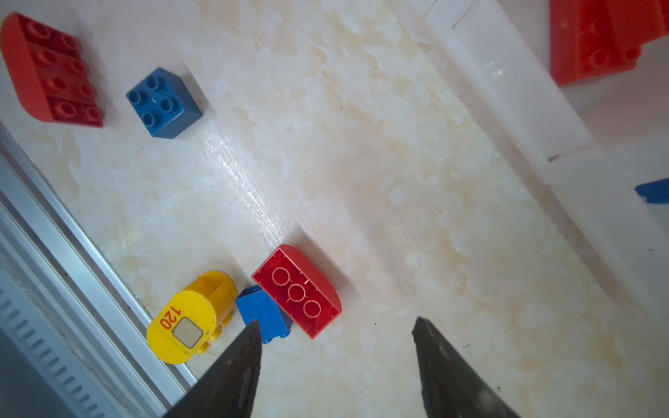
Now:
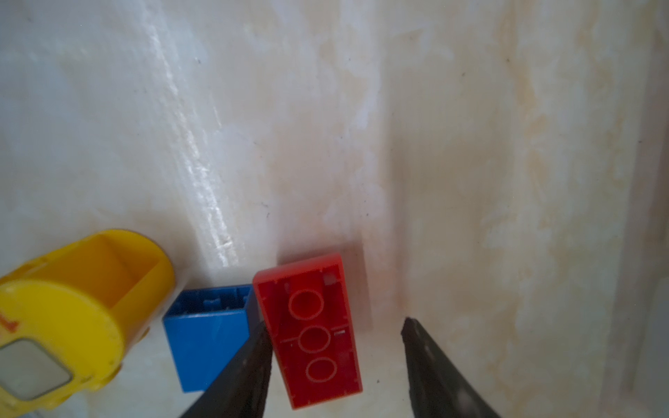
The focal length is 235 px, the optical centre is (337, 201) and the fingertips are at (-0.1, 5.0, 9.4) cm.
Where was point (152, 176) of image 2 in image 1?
[212, 241]
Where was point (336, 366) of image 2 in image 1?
[319, 304]
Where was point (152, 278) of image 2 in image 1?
[223, 287]
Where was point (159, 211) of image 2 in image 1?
[219, 256]
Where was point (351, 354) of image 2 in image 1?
[324, 295]
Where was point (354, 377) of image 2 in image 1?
[331, 305]
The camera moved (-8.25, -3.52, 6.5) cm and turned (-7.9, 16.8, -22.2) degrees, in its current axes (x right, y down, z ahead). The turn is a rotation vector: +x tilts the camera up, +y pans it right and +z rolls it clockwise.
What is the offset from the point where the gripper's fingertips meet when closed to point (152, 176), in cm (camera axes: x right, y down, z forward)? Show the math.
Match in image 1: (212, 241)
Lens distortion: small
With the camera's turn undone = (212, 241) rotated by (7.9, -16.8, 22.2) degrees = (104, 137)
Parallax in x = 104 − 152 = -48 px
Pixels from centre = 104 − 337 = -233 px
Depth = (focal length × move right − pixels from centre × move ahead) / parallax = (235 × (-8.25) − (-233) × 6.5) / (-48) = (-1938.75 − (-1514.5)) / (-48) = -424.25 / (-48) = 8.8 cm
Right of the camera = (x − centre x) × depth / focal length = (152 − 337) × 8.8 / 235 = -6.9 cm
Down from the camera = (y − centre y) × depth / focal length = (176 − 201) × 8.8 / 235 = -0.9 cm
From the fingertips = (right, down, depth) − fingertips = (-6.9, -0.9, 8.8) − (-0.1, 5.0, 9.4) = (-6.8, -5.9, -0.6) cm
Is that point where the fingertips would close? no
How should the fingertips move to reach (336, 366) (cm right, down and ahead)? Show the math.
Match in image 1: (319, 304)
Lens distortion: small
With the camera's turn undone = (319, 304) rotated by (7.9, -16.8, 22.2) degrees = (216, 247)
Parallax in x = 216 − 336 = -120 px
Pixels from centre = 216 − 337 = -121 px
Depth = (focal length × move right − pixels from centre × move ahead) / parallax = (235 × (-8.25) − (-121) × 6.5) / (-120) = (-1938.75 − (-786.5)) / (-120) = -1152.25 / (-120) = 9.6 cm
Right of the camera ≈ 0.0 cm
Down from the camera ≈ 6.4 cm
From the fingertips = (right, down, depth) − fingertips = (0.0, 6.4, 9.6) − (-0.1, 5.0, 9.4) = (0.1, 1.4, 0.2) cm
Is that point where the fingertips would close? maybe
